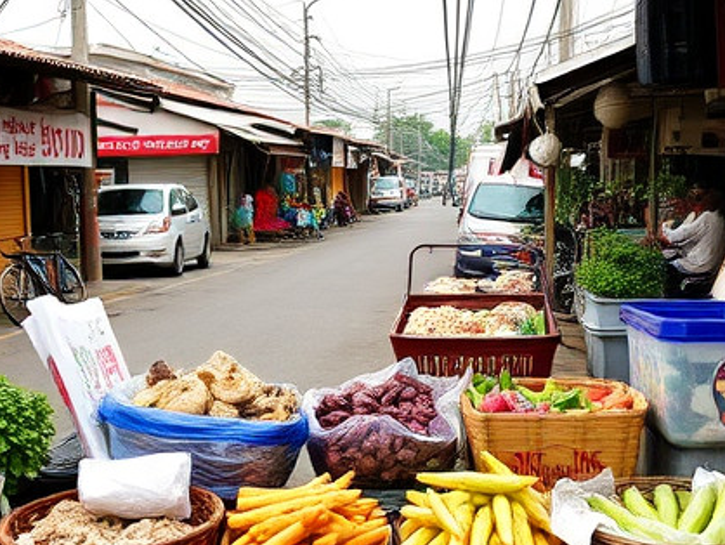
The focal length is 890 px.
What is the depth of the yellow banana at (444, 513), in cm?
276.0
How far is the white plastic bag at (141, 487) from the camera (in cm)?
290.8
